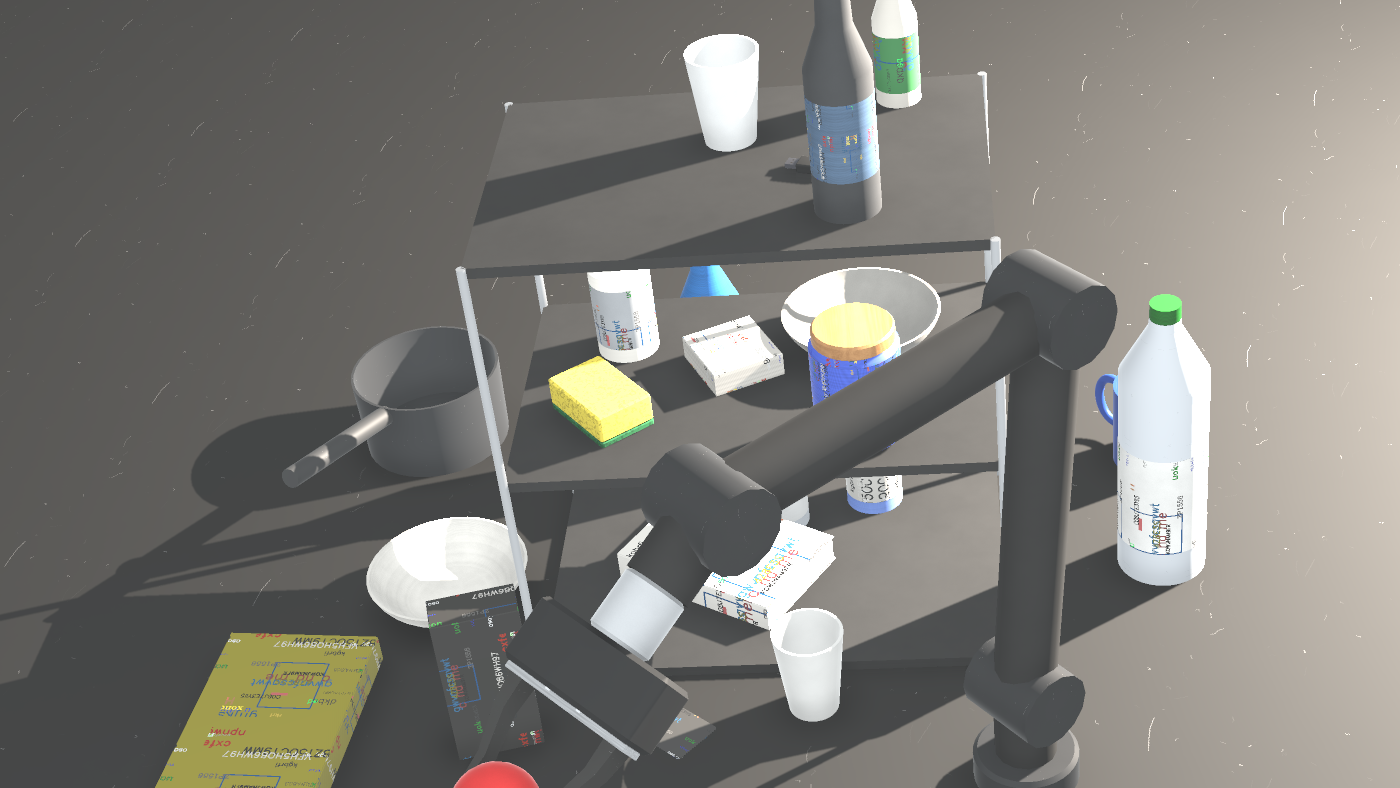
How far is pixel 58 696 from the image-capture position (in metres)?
2.261

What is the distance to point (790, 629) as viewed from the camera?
2.111 meters

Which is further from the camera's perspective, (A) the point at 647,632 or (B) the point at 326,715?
(B) the point at 326,715

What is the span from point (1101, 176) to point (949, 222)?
1048 mm

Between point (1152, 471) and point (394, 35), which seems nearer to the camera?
point (1152, 471)

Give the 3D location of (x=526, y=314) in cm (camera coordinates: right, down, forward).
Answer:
(-21.8, -10.0, 276.7)

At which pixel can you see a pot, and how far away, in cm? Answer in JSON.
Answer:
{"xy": [418, 384], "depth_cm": 262.3}

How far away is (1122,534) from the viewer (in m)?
2.220

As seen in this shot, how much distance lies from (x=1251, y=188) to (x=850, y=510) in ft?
2.695

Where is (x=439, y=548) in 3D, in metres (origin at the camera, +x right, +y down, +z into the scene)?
(-0.280, 0.166, 2.368)

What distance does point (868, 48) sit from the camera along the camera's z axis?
3.271 metres

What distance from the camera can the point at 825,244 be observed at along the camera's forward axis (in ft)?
6.219

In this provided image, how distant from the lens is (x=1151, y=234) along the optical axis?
276.4 cm

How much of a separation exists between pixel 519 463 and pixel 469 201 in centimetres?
100.2

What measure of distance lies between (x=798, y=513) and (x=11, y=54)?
6.172 ft

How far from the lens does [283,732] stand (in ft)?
7.009

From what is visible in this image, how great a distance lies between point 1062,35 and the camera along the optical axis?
323.9 cm

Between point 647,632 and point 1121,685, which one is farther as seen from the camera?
point 1121,685
